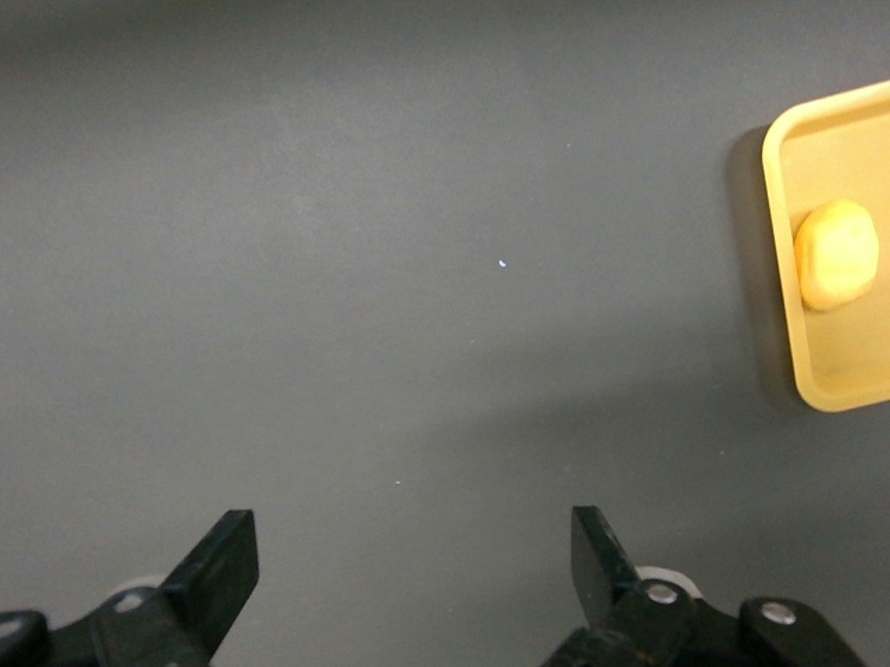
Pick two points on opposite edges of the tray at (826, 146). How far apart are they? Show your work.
Real span ≈ 25.8 cm
Opposite edges: (826, 97), (826, 410)
Span in the image = 410 - 97 = 313 px
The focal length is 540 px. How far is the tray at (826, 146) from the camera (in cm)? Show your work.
Depth = focal length · real span / span in the image = 540 · 25.8 / 313 = 44.5 cm
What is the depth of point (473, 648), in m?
0.531
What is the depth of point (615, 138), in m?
0.458
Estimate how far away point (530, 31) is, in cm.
44.5
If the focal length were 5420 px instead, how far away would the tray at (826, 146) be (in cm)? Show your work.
Depth = focal length · real span / span in the image = 5420 · 25.8 / 313 = 446.8 cm
